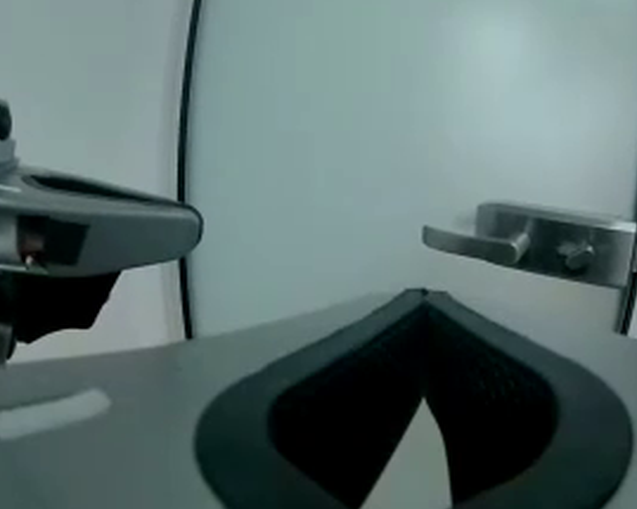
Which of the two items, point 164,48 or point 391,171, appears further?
point 164,48

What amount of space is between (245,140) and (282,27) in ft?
0.700

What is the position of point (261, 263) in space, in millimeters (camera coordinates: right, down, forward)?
(-100, 18, 678)

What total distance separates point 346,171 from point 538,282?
284 millimetres

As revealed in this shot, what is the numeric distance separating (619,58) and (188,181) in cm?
82.7

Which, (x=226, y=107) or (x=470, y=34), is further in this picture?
(x=226, y=107)

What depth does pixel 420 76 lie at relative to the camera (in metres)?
0.373

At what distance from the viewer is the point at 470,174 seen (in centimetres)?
36.4

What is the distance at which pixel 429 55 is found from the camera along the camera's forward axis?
13.99 inches

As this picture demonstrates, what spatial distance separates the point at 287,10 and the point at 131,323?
2.924ft

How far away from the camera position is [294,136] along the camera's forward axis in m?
0.547

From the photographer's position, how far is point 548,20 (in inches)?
9.85

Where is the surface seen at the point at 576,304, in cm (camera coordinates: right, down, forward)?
(25.7, 7.0, 32.2)

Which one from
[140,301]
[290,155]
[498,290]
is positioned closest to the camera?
[498,290]

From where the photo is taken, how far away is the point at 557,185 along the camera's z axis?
11.80 inches

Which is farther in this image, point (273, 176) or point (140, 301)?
point (140, 301)

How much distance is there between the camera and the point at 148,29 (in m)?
0.708

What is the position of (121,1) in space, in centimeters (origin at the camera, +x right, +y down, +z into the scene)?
(-48.1, -50.6, 66.3)

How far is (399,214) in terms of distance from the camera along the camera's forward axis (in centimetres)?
44.5

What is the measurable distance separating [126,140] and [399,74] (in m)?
0.674

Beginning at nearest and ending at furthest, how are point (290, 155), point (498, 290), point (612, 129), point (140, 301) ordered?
point (612, 129) → point (498, 290) → point (290, 155) → point (140, 301)

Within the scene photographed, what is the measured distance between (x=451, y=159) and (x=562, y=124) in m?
0.132

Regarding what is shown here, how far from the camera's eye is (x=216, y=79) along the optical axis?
0.679 meters
